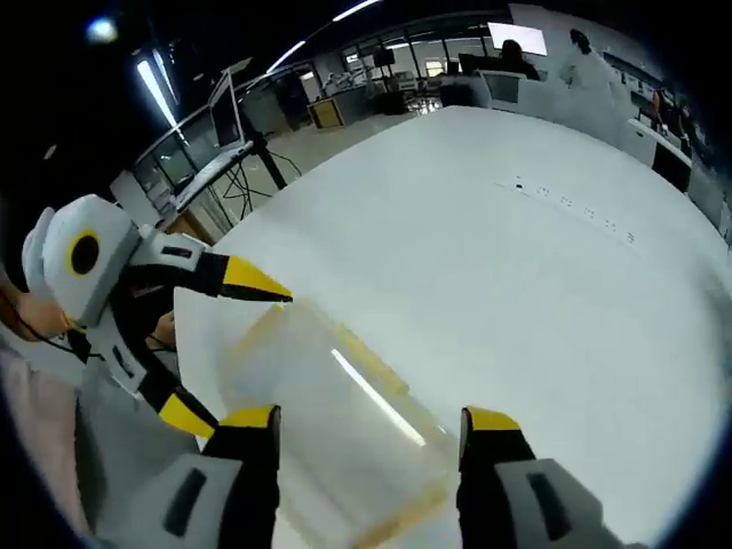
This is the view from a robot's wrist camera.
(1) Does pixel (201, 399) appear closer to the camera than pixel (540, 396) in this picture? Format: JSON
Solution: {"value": false}
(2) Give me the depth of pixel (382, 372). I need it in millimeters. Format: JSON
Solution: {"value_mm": 205}
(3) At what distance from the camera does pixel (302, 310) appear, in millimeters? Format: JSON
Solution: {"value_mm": 277}
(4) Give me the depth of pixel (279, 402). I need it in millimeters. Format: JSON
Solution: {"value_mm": 213}
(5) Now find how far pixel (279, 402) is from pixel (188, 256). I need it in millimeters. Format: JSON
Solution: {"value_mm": 162}
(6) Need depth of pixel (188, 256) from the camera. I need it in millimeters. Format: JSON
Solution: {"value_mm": 130}
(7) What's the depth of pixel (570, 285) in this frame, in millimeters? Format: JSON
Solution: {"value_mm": 189}
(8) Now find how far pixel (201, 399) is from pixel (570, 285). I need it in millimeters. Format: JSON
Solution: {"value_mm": 462}
